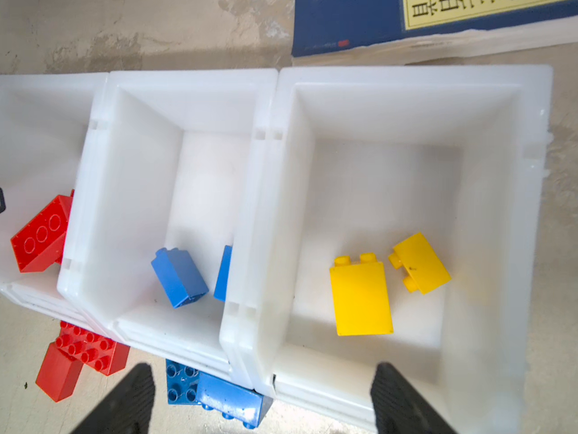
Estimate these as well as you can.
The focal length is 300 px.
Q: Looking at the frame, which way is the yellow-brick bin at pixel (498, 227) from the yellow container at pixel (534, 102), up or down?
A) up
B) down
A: B
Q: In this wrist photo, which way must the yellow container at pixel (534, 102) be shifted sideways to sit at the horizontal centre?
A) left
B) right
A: A
